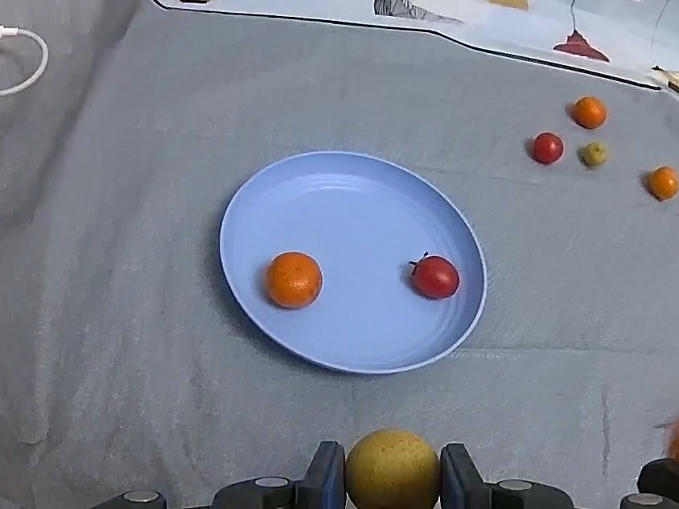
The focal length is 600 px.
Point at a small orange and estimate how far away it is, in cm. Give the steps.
Pixel: (294, 281)
Endpoints: (265, 280), (322, 280)
Size in the image = 322 - 265 = 57 px
Real size: about 3.8 cm
Depth = focal length * real size / size in the image = 600 * 3.8 / 57 = 40.0 cm
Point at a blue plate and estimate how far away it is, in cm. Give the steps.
Pixel: (361, 215)
Endpoints: (230, 201), (474, 324)
Size in the image = sqrt((474 - 230)^2 + (324 - 201)^2) = 273 px
Real size: about 19.6 cm
Depth = focal length * real size / size in the image = 600 * 19.6 / 273 = 43.1 cm
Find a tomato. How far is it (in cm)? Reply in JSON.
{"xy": [437, 281], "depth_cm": 43.3}
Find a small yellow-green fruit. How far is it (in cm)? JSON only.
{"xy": [392, 465], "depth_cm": 12.7}
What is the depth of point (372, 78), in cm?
56.7
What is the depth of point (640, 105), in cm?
67.4
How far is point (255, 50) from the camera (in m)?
0.545
